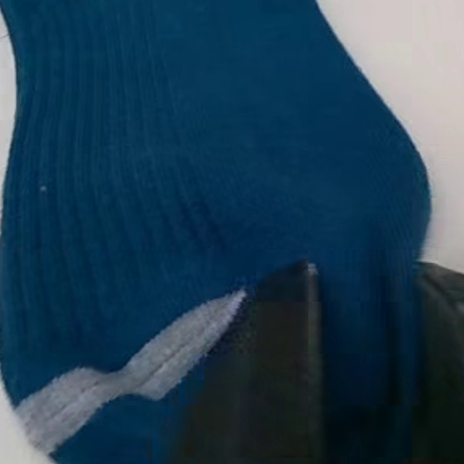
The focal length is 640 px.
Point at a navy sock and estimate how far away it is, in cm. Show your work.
Pixel: (205, 146)
Edge pixels: (2, 229), (428, 205)
Apparent size = √((428 - 2)² + (229 - 205)²) = 427 px
Real size ≈ 7.8 cm
Depth = focal length · real size / apparent size = 640 · 7.8 / 427 = 11.7 cm
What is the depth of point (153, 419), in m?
0.088
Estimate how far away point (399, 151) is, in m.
0.121
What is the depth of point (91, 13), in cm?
17.2
